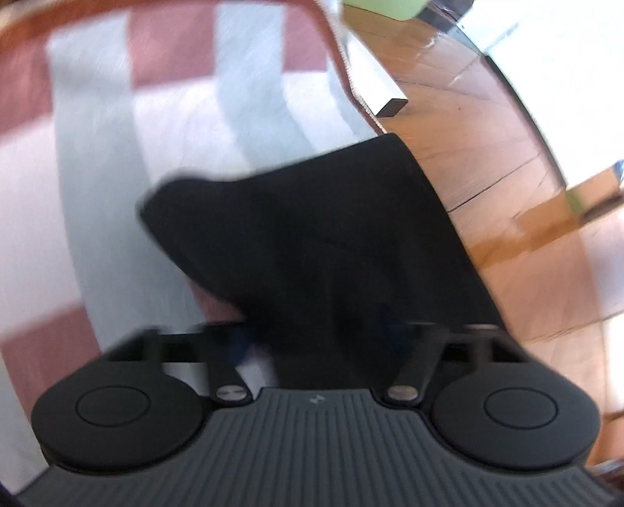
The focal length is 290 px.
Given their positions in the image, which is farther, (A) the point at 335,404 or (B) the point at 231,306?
(B) the point at 231,306

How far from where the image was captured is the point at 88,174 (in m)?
0.150

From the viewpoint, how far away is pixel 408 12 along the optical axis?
1.741 feet

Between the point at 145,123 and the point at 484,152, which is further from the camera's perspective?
the point at 484,152

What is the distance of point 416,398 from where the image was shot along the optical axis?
6.2cm

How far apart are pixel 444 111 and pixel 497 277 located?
0.923 feet

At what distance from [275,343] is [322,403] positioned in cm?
10.3

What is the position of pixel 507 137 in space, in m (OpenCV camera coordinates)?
(0.471, -0.277, 0.571)

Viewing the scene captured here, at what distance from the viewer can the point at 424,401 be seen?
64mm

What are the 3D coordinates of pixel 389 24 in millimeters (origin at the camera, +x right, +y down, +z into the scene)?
(162, -504, 497)

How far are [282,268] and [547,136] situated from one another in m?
1.438

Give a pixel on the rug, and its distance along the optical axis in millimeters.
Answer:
[117,156], 163 millimeters

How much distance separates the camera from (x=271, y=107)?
0.751 ft

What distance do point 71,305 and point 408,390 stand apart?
0.177 metres

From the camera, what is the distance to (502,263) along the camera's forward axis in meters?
0.337

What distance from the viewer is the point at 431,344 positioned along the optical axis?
86 millimetres

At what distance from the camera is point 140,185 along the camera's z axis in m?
0.167

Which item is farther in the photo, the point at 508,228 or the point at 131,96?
the point at 508,228
